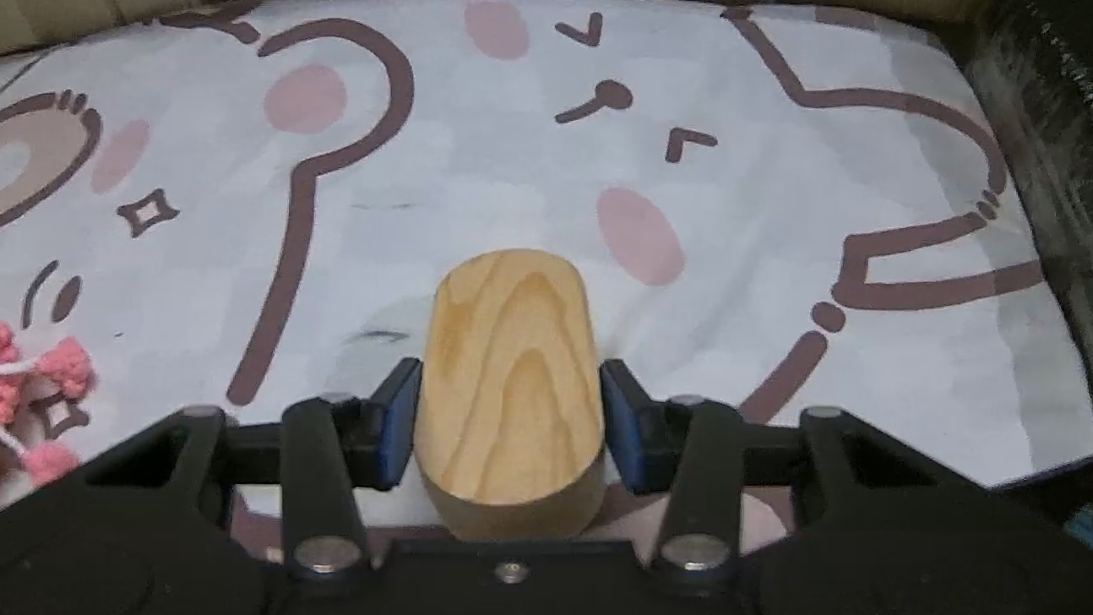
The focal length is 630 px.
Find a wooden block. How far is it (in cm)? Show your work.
Location: (512, 377)
Edges: (420, 396), (599, 392)
Apparent size = √((599 - 420)² + (396 - 392)²) = 179 px
Real size ≈ 3.6 cm
Depth = focal length · real size / apparent size = 630 · 3.6 / 179 = 12.7 cm
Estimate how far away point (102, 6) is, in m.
0.340
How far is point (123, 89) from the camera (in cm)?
31.0
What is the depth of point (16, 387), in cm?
18.6
